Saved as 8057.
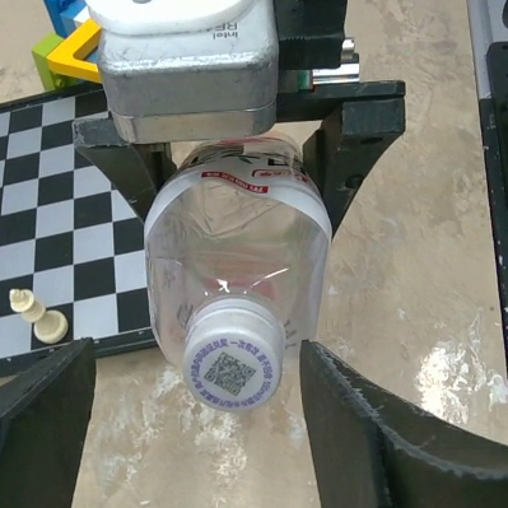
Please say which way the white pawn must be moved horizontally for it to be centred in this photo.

right

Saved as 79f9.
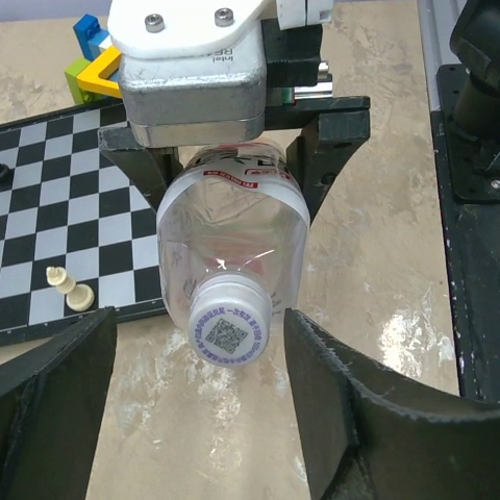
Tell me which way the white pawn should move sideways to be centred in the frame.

right

